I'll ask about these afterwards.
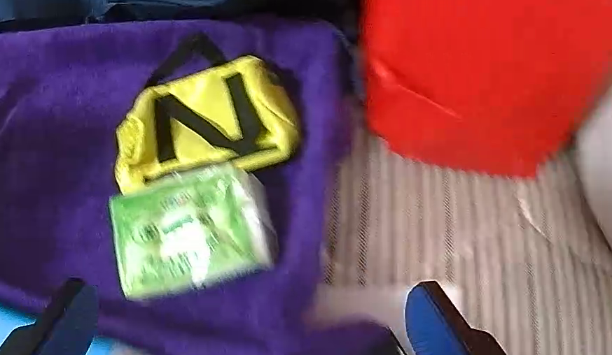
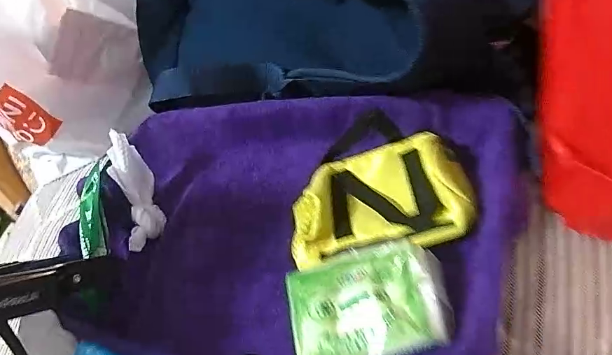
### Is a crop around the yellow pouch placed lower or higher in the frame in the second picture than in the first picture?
lower

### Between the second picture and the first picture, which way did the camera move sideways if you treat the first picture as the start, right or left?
left

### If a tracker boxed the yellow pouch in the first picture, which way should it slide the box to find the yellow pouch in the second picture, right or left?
right

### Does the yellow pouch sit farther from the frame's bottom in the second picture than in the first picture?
no

